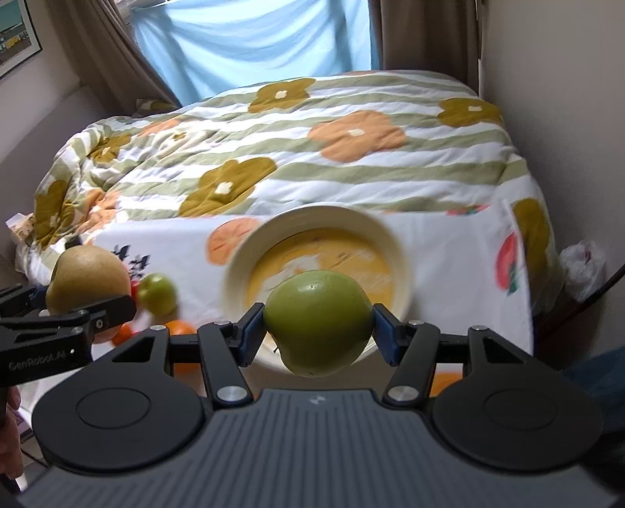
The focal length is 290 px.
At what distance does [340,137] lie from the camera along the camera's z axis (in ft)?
2.680

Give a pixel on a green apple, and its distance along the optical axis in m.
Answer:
(318, 322), 0.112 m

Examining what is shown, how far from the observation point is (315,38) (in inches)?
48.93

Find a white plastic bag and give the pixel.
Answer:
(581, 265)

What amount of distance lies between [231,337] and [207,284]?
0.888 feet

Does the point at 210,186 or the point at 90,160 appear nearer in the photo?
the point at 210,186

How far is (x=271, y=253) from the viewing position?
0.350m

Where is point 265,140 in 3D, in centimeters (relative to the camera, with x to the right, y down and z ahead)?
(-16.2, -32.4, 88.0)

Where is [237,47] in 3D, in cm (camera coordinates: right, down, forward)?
(-42.8, -105.2, 128.0)

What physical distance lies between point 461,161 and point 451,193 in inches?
5.11

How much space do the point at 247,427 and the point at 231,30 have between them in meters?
1.694

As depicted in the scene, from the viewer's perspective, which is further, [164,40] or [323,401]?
[164,40]

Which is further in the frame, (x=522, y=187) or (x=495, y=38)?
(x=495, y=38)

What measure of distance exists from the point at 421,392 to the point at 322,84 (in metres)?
1.199

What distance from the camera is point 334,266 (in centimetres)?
32.5

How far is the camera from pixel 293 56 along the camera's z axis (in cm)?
132.2

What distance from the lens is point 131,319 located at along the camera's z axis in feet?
0.477

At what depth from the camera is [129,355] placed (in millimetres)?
71

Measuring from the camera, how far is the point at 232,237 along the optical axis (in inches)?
15.43
